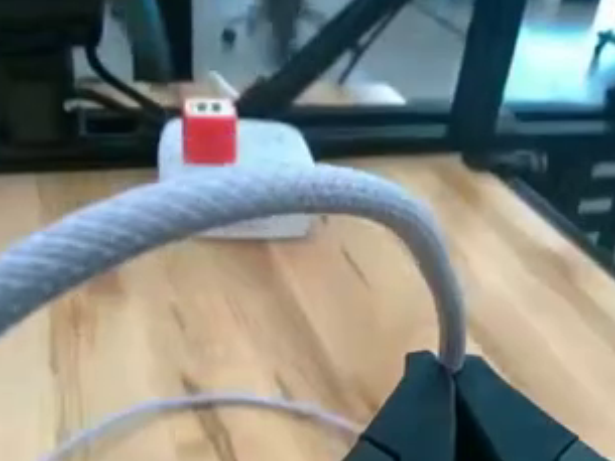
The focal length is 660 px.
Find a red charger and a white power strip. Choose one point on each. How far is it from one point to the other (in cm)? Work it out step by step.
Red charger: at (208, 111), depth ≈ 41.3 cm
White power strip: at (271, 141), depth ≈ 46.7 cm
Gap in the image plane ≈ 3.1 cm
Depth gap = 46.7 - 41.3 = 5.4 cm
Straight-line distance = sqrt(gap in the image plane^2 + depth gap^2) = sqrt(3.1^2 + 5.4^2) = 6.2 cm
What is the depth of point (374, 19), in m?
0.484
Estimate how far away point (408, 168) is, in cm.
56.8
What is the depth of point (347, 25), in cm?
48.2
